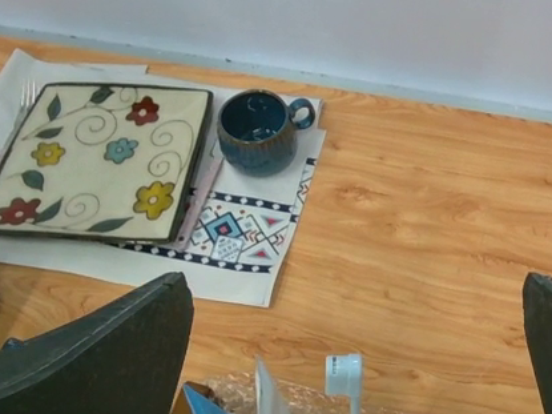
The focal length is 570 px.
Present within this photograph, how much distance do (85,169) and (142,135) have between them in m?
0.073

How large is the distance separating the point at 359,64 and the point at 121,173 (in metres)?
0.310

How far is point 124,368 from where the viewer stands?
11.1cm

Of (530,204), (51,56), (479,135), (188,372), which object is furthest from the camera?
(51,56)

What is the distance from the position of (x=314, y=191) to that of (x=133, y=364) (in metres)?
0.520

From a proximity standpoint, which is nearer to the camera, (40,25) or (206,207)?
(206,207)

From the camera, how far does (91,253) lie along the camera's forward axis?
61.7 cm

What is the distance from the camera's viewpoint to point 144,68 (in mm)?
762

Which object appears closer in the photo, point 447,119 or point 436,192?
point 436,192

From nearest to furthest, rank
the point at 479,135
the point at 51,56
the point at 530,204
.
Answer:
the point at 530,204 < the point at 479,135 < the point at 51,56

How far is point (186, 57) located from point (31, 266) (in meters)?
0.330

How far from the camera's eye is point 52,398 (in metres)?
0.087

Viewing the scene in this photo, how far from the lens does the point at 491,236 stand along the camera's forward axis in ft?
1.862

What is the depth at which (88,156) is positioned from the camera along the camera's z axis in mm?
676

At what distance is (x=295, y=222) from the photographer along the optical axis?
60.6 centimetres

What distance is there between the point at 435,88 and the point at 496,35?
0.358 feet

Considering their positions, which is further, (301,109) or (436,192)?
(301,109)

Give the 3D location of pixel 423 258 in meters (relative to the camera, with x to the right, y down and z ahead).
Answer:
(0.151, 0.053, 0.565)

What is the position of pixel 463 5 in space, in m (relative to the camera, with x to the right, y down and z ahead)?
(0.201, -0.216, 0.593)

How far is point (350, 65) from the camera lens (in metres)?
0.715

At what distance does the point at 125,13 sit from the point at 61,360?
2.441 feet

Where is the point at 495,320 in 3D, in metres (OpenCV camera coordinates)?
(0.209, 0.108, 0.519)

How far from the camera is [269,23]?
703 mm
